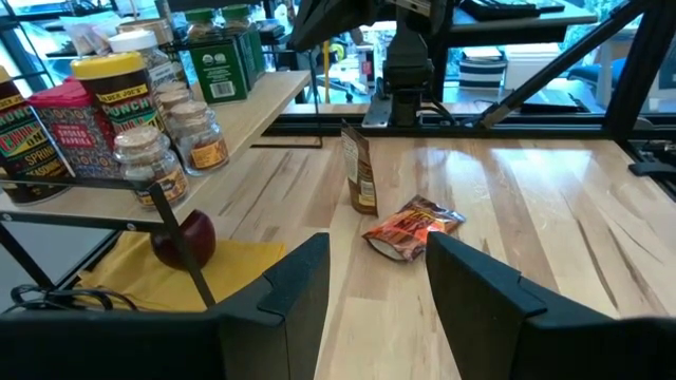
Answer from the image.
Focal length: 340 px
<question>The gripper needs to line up with the yellow cloth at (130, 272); what side-to-side move does that take?</question>
<answer>26.3 centimetres to the left</answer>
<question>From the hand camera, give the yellow cloth's vertical offset from the gripper centerline.</question>
<answer>17.2 centimetres down</answer>
<question>The small dark red apple right of the gripper?</question>
<answer>No</answer>
<question>Operator question: is the jar at (149, 162) on the right of the gripper?</question>
<answer>No</answer>
<question>How far should you strafe to line up with the packet at (397, 238)?</question>
<answer>5.7 centimetres to the right</answer>
<question>How far forward until the jaws are level with the yellow cloth?</question>
<answer>About 25.2 centimetres</answer>
<question>Distance from the jaw tips to the jar at (149, 162) along the approach axis?</question>
<answer>About 15.2 centimetres</answer>
